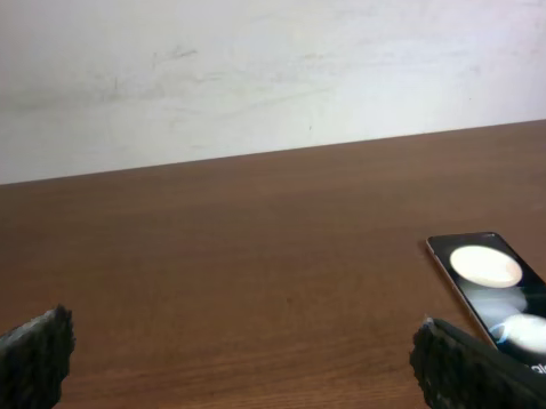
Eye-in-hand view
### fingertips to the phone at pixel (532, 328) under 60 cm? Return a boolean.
true

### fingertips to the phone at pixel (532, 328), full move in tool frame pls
21.1 cm to the right, then 13.2 cm down, then 13.5 cm forward

